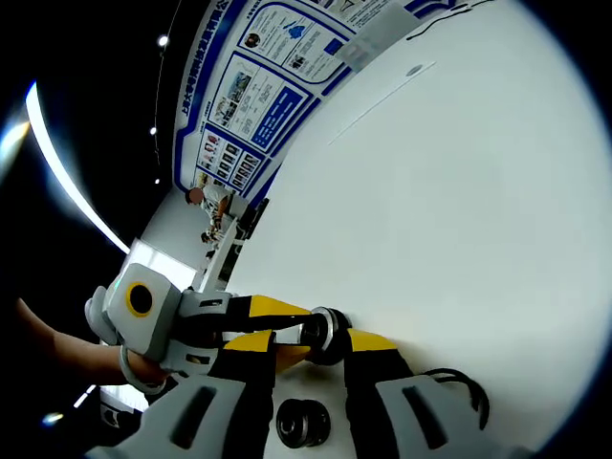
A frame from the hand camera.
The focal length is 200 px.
Which lies at the greater depth: point (335,209) or point (436,380)?
Answer:
point (335,209)
How far does the camera sit from point (201,174), in centimetres? Just the number.
Answer:
341.5
point (404,348) further from lens than point (413,87)
(Y/N)
Answer:
N
Compute the depth of point (469,340) in camera coordinates. (in centimetres) Just the number.
Answer:
6.2
Checking: how far is point (347,179) from my camera right now, in centimetres? Just the number.
Answer:
25.4
